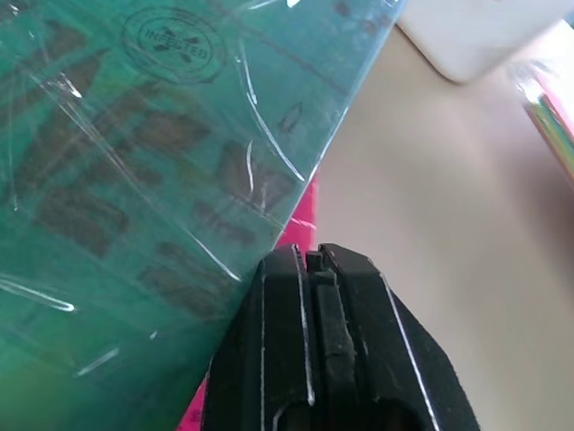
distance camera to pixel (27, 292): 2.9 inches
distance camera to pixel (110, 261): 3.2 inches
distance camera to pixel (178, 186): 3.7 inches
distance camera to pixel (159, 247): 3.4 inches
